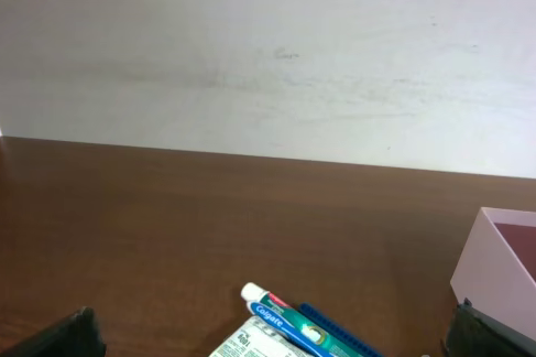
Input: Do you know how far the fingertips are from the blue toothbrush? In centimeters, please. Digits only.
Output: 19.6
